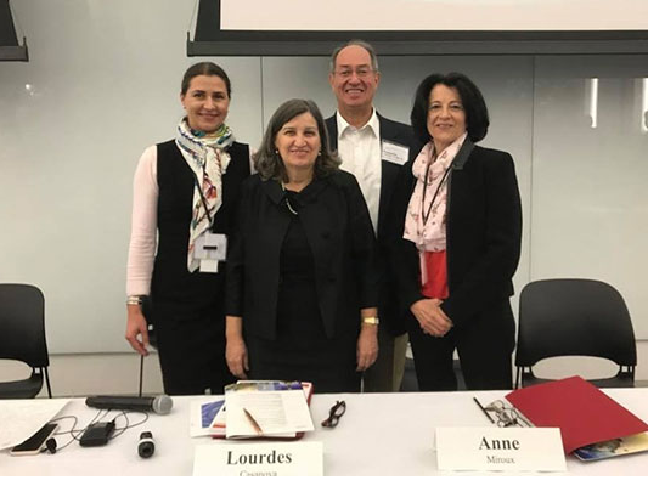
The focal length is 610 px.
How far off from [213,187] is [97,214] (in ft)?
5.26

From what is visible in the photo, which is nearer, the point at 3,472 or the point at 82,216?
the point at 3,472

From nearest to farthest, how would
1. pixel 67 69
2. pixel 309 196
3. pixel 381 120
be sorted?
pixel 309 196
pixel 381 120
pixel 67 69

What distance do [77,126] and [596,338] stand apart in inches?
107

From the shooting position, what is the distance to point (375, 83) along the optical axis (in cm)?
220

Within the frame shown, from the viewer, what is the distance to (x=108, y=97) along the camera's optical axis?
323cm

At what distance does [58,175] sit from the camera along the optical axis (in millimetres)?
3282

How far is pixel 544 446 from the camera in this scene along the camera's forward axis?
119 centimetres

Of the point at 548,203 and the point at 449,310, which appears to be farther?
the point at 548,203

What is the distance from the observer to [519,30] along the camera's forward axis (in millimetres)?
2959

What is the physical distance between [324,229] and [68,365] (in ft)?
7.38

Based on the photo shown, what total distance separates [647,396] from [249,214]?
1.23 meters

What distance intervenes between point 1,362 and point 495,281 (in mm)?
2808

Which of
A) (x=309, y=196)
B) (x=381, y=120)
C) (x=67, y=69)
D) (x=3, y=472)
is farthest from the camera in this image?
(x=67, y=69)

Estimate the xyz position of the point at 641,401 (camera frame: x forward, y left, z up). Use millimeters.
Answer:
(1541, -807, -404)

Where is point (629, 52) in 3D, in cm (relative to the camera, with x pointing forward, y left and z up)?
(297, -150, 93)

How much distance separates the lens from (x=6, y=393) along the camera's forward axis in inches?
94.3

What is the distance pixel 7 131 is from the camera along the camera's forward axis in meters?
3.25

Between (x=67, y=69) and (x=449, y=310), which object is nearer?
(x=449, y=310)

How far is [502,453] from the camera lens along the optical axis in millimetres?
1181

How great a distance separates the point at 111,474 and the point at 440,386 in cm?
117

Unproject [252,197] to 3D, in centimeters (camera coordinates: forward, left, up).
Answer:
(193, 23, 14)

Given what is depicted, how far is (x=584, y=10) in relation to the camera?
2960mm
